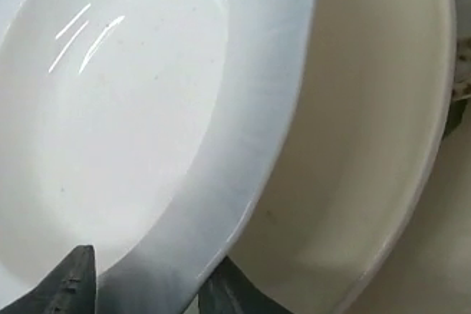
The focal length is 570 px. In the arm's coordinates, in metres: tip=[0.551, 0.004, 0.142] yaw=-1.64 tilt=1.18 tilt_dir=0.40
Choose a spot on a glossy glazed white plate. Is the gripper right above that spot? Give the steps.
Glossy glazed white plate: at (348, 178)
Where the gripper would land: (147, 257)
Error right in the image ≈ 0.037 m
Error up in the image ≈ 0.021 m
Image right, in the arm's axes = (cos(yaw), sin(yaw)) = (cos(-1.64), sin(-1.64)) = (-0.069, -0.998)
Image up, in the arm's axes = (-sin(yaw), cos(yaw)) = (0.998, -0.069)
Move = error right × image right + error up × image up = 0.037 × (-0.069, -0.998) + 0.021 × (0.998, -0.069) = (0.018, -0.038) m
Goal = tip + move = (0.551, 0.004) + (0.018, -0.038) = (0.569, -0.034) m
Length of the move = √(0.018² + (-0.038)²) = 0.042 m
Lined up (within 0.02 m)? 0.042 ≥ 0.02, so no
